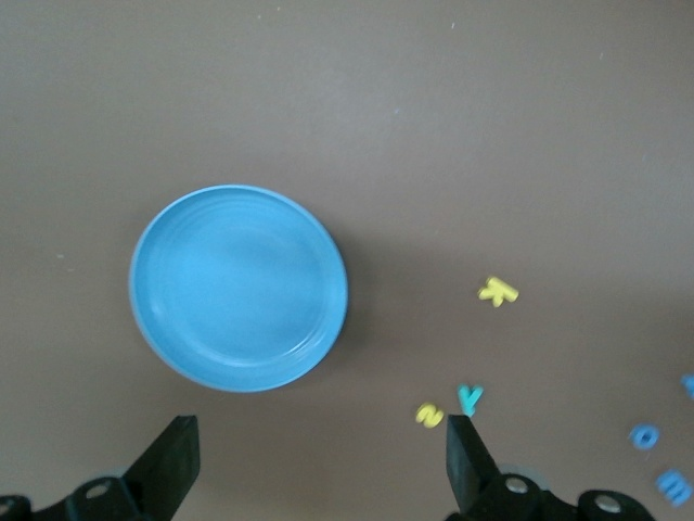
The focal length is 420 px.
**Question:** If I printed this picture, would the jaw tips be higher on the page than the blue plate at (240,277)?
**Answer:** No.

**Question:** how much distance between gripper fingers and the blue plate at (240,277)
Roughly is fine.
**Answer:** About 26 cm.

